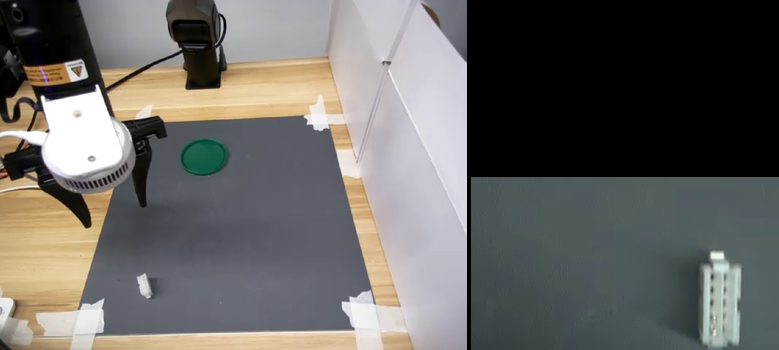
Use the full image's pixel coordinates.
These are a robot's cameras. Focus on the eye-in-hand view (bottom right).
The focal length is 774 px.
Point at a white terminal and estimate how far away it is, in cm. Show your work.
Pixel: (720, 301)
Endpoints: (700, 299), (739, 299)
Apparent size = 739 - 700 = 39 px
Physical size ≈ 1.3 cm
Depth = focal length × physical size / apparent size = 774 × 1.3 / 39 = 25.8 cm
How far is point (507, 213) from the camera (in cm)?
25.3
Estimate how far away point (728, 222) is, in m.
0.263
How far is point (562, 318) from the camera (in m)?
0.260
